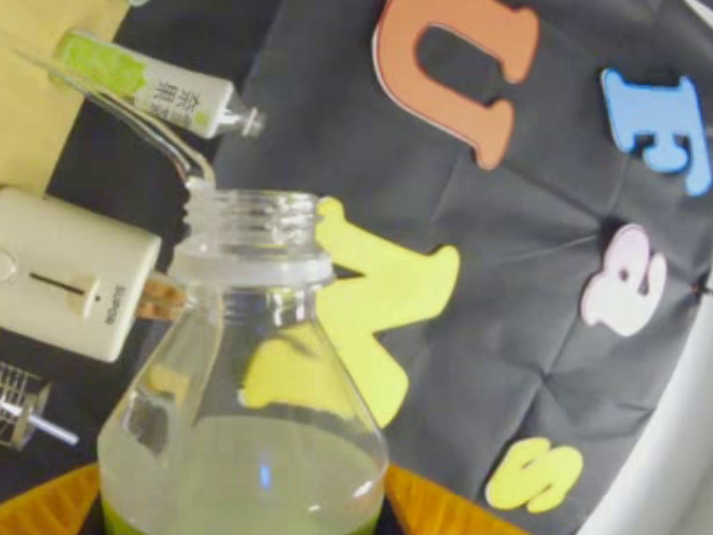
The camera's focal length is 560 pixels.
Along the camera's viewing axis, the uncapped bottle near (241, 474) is 4 inches out.
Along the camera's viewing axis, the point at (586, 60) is 38 inches out.
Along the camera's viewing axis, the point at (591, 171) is 39 inches out.
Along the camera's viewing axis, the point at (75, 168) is 26 inches out.
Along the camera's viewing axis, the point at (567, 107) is 38 inches out.
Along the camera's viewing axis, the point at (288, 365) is 4 inches out.
